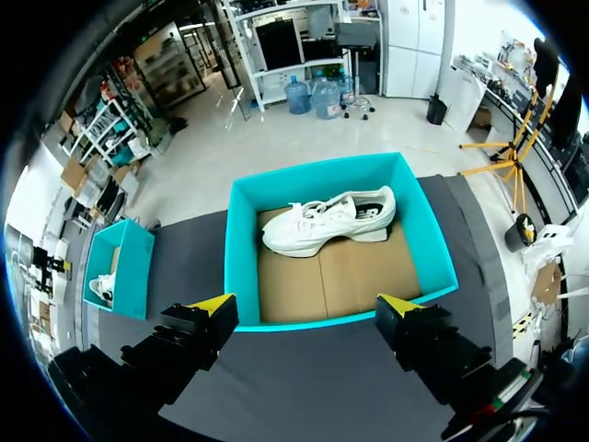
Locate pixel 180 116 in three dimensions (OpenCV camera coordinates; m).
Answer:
(-2.641, -2.305, 2.913)

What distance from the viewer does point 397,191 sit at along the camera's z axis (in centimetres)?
42.1

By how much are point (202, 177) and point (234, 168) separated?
391mm

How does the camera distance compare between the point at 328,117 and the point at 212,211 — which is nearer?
the point at 212,211

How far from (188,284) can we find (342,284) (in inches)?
15.93

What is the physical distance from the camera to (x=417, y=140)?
1633mm

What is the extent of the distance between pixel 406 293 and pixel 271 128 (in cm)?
216.6

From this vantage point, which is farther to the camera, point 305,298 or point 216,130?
point 216,130

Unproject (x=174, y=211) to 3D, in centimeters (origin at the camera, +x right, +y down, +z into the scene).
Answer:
(-137.8, -16.1, 166.3)

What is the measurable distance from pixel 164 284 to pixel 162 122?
3214 mm

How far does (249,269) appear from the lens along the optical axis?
38.1cm

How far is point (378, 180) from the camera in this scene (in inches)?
17.13

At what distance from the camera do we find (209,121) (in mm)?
2461

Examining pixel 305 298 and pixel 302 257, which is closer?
pixel 305 298

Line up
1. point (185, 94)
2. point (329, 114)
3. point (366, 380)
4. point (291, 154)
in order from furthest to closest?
point (185, 94)
point (329, 114)
point (291, 154)
point (366, 380)

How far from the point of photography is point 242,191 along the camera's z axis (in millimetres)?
413

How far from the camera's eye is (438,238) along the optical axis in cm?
27.6

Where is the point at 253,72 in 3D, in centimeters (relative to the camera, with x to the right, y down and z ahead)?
(-66.0, -189.7, 174.8)

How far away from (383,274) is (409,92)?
2802 mm

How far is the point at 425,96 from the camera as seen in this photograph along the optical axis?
1938 millimetres

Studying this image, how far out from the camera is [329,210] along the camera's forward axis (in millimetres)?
370

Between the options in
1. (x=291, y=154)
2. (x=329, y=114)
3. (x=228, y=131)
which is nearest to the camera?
(x=291, y=154)

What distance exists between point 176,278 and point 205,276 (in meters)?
0.115
